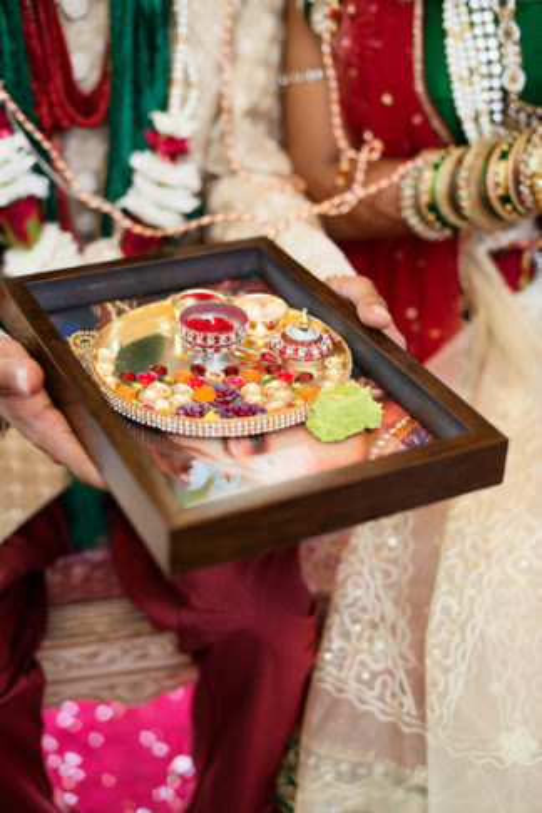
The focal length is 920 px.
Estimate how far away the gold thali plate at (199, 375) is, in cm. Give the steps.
Edge pixels: (75, 354), (350, 354)
Real size: about 24.8 cm
Apparent size = 350 - 75 = 275 px
Depth = focal length * real size / apparent size = 920 * 24.8 / 275 = 83.0 cm
